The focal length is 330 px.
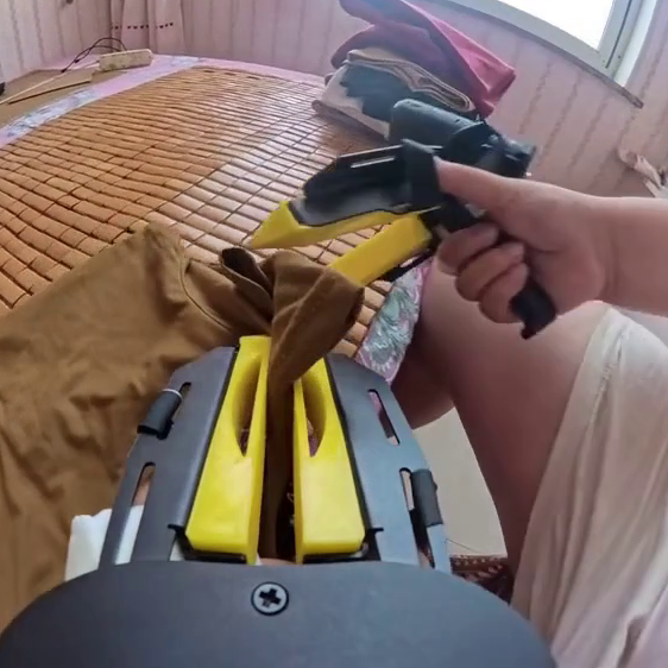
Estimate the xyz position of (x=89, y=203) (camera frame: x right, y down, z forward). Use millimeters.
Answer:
(-313, -174, 341)

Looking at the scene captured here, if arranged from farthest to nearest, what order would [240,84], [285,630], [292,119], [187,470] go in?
1. [240,84]
2. [292,119]
3. [187,470]
4. [285,630]

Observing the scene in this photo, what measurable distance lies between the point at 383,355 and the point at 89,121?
0.756 m

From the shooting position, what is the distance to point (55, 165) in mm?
390

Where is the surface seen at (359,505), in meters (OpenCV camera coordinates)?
(0.006, 0.037, 0.068)

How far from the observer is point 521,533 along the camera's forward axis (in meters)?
0.214

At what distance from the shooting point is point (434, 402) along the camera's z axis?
0.441 metres

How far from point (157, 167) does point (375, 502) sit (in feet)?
1.722

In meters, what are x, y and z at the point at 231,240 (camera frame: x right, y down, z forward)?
(-0.109, -0.102, 0.342)

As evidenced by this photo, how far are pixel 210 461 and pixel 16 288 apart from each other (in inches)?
14.14

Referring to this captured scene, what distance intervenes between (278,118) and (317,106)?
0.328 feet

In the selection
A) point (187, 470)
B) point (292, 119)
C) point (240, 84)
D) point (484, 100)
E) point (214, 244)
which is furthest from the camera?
point (240, 84)

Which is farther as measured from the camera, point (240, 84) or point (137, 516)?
point (240, 84)

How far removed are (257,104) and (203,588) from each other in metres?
0.820

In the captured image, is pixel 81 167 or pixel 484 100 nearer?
pixel 81 167

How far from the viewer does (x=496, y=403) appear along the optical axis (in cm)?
26.6

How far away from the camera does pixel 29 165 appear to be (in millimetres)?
381

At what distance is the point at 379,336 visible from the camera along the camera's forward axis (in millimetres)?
326

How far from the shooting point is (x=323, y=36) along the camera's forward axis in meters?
1.129

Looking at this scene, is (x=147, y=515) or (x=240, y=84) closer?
(x=147, y=515)

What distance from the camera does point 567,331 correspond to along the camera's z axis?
23.5cm

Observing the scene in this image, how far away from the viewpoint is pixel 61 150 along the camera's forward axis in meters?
0.422

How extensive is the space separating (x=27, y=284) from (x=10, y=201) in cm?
22.8
